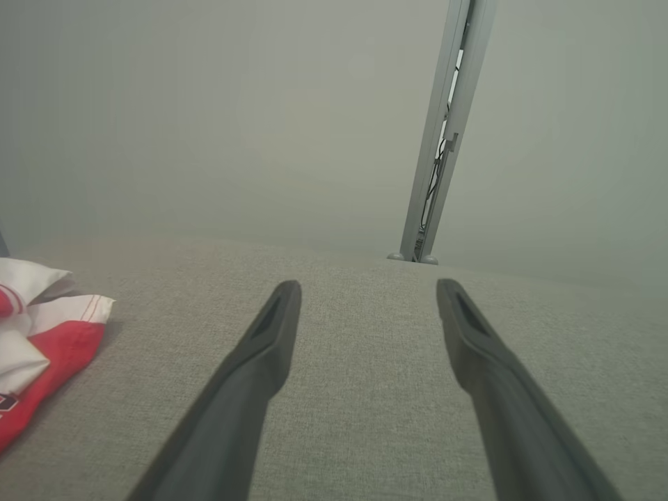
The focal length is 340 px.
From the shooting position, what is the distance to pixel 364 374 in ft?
0.832

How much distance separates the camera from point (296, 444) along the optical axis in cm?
20.3

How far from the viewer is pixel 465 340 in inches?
3.02

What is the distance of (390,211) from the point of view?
0.700m

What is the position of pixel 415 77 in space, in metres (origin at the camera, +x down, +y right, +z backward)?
(-0.300, 0.141, -0.587)

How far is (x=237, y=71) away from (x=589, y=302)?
661mm

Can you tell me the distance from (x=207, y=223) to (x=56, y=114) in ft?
1.102

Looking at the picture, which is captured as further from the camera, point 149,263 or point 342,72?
point 342,72

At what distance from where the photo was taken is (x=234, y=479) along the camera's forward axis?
6.4cm

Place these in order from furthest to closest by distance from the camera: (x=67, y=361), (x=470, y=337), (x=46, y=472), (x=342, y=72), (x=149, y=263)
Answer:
(x=342, y=72), (x=149, y=263), (x=67, y=361), (x=46, y=472), (x=470, y=337)

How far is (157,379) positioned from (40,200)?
77.7cm

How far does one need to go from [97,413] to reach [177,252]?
22.2 centimetres

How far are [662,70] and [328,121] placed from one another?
595mm

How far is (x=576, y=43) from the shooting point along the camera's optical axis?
53.3 centimetres

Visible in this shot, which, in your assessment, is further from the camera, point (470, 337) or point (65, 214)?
point (65, 214)

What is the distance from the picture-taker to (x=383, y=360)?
266 millimetres

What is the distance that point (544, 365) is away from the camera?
27.3cm

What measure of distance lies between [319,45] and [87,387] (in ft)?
1.893

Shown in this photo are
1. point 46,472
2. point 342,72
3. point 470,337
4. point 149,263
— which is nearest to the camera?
point 470,337

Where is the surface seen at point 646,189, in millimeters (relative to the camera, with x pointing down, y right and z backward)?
(-124, 621, -604)

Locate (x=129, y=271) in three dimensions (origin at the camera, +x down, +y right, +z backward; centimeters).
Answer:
(2.1, -20.3, -36.2)

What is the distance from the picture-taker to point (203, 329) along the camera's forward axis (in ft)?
0.939

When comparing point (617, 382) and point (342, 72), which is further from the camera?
point (342, 72)
